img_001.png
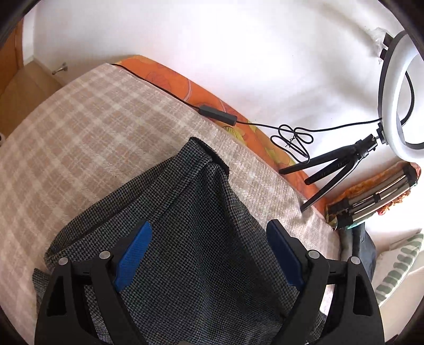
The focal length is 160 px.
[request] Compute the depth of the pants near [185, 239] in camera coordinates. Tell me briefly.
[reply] It's 14.4 cm away.
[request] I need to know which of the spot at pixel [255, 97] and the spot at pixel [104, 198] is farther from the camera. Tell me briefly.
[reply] The spot at pixel [255, 97], it's more distant.
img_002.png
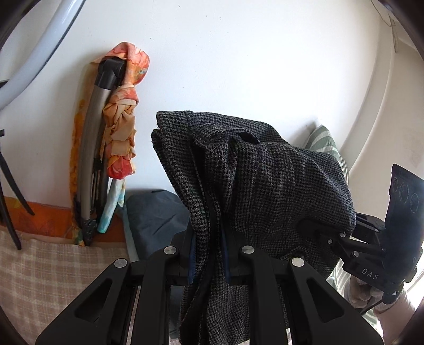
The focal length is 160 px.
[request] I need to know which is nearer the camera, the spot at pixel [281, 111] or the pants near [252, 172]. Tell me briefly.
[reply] Going with the pants near [252, 172].
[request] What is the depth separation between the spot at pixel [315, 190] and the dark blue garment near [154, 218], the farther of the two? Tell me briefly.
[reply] 15.3 cm more distance.
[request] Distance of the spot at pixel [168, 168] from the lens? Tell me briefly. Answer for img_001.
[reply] 16.5 cm, roughly.
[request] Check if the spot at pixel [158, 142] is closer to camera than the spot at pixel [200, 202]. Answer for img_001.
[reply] no
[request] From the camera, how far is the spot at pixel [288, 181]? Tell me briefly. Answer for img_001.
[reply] The spot at pixel [288, 181] sits about 29.8 cm away.
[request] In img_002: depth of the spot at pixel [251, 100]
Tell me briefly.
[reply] Depth: 29.7 cm.
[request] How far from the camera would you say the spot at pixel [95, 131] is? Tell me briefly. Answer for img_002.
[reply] Depth: 15.3 cm.
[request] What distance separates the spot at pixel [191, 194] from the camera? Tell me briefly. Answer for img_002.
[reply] 9.4 cm or so.
